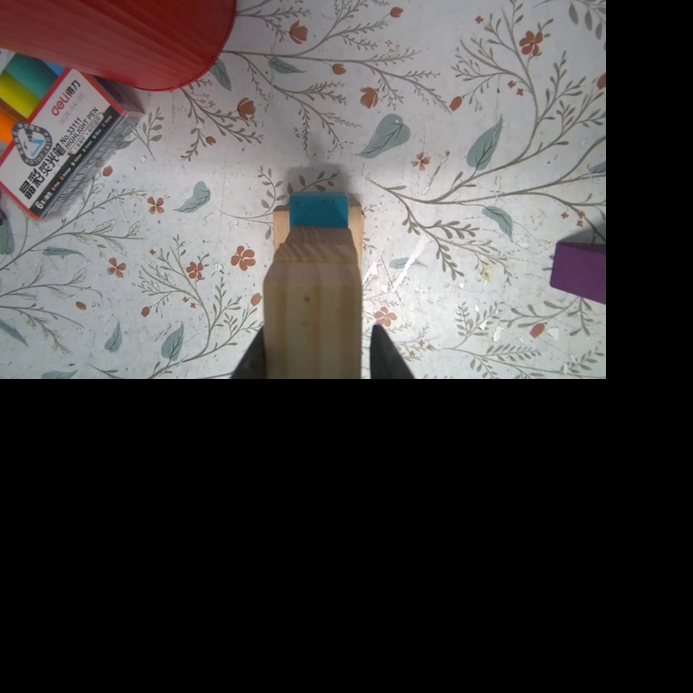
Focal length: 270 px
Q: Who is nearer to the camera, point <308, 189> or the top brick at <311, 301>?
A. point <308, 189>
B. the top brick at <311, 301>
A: B
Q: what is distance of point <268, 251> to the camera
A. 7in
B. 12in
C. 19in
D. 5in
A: A
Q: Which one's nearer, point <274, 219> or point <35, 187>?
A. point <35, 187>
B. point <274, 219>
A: B
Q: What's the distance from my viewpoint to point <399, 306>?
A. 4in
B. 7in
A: B
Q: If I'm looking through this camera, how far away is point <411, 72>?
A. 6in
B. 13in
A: A
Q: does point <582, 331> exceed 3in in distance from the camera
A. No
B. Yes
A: B
